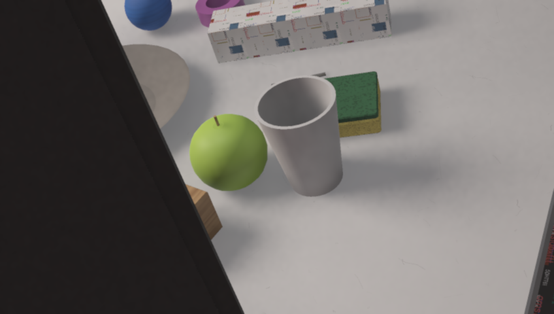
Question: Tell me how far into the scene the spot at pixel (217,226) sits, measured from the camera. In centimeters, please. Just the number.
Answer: 62.3

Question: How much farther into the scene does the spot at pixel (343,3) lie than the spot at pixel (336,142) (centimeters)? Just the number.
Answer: 16.4

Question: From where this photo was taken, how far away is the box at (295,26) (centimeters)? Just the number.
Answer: 77.5

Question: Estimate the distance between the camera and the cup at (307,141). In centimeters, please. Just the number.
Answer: 57.8

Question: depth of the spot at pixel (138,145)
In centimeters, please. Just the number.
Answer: 26.1

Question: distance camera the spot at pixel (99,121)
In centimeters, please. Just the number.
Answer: 25.1

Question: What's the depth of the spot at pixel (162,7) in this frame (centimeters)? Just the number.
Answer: 87.3

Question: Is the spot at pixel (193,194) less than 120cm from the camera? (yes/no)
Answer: Yes.

